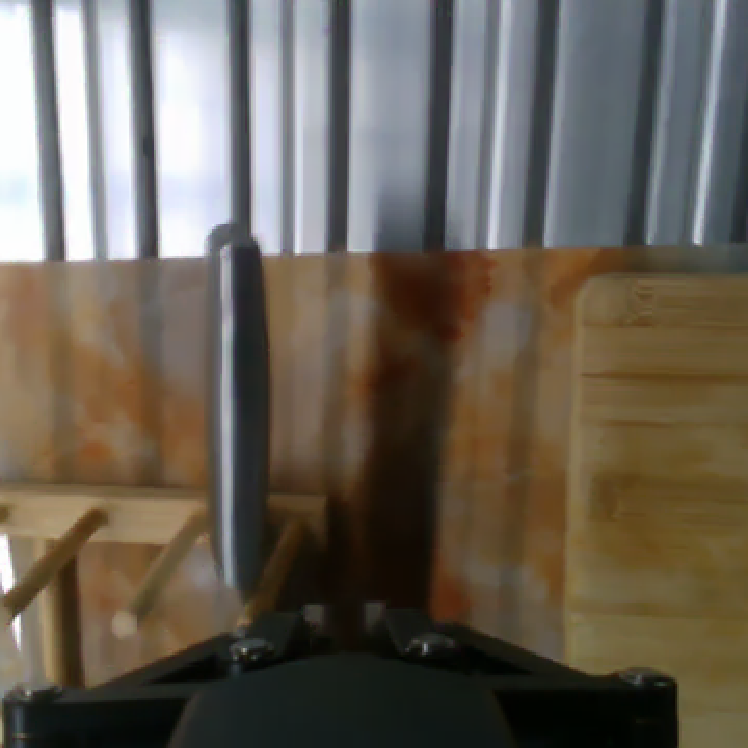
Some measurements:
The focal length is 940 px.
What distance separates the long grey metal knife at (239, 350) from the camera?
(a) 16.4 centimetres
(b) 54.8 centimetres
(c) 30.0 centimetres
c

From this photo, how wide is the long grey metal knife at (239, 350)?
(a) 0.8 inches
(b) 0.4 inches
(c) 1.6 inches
a

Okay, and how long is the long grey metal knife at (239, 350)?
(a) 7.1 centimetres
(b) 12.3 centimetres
b

